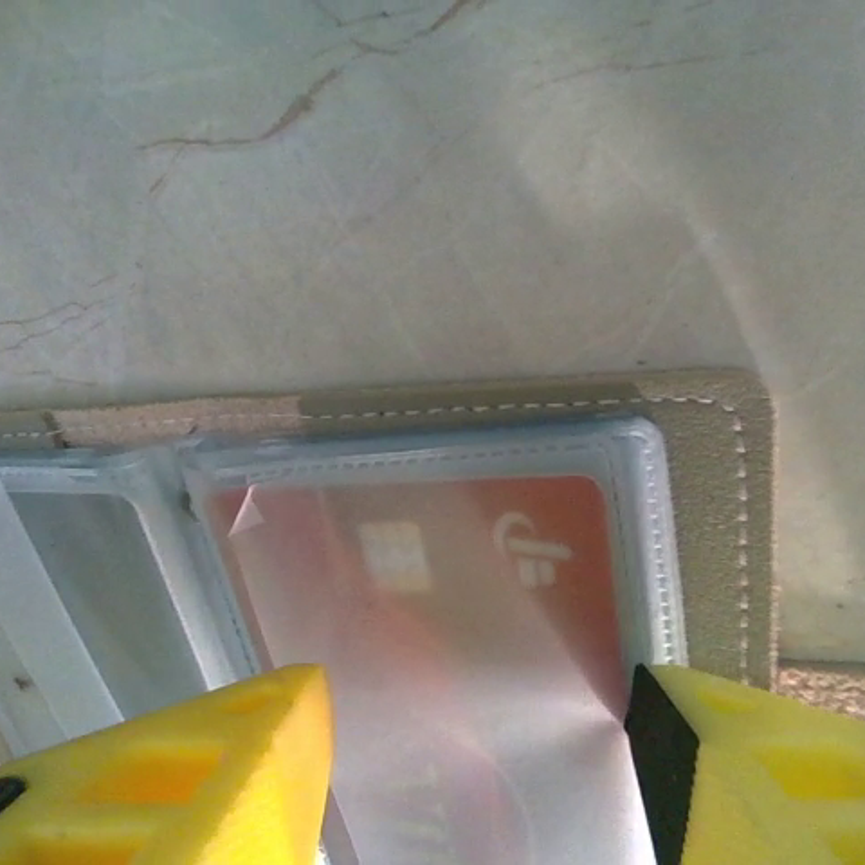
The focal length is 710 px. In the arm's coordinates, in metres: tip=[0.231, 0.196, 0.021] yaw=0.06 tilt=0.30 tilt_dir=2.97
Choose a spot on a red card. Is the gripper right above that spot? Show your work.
Red card: at (447, 561)
Where the gripper would land: (491, 682)
Gap right in the image: about -0.006 m
Gap up in the image: about 0.018 m
Image right, in the arm's axes = (cos(yaw), sin(yaw)) = (cos(0.06), sin(0.06)) = (0.998, 0.060)
Image up, in the arm's axes = (-sin(yaw), cos(yaw)) = (-0.060, 0.998)
Move = gap right * image right + gap up * image up = -0.006 * (0.998, 0.060) + 0.018 * (-0.060, 0.998) = (-0.007, 0.018) m
Target = tip + move = (0.231, 0.196) + (-0.007, 0.018) = (0.224, 0.214) m
Length of the move = sqrt((-0.007)^2 + 0.018^2) = 0.019 m
Lined up (within 0.02 m)? 0.019 < 0.02, so yes
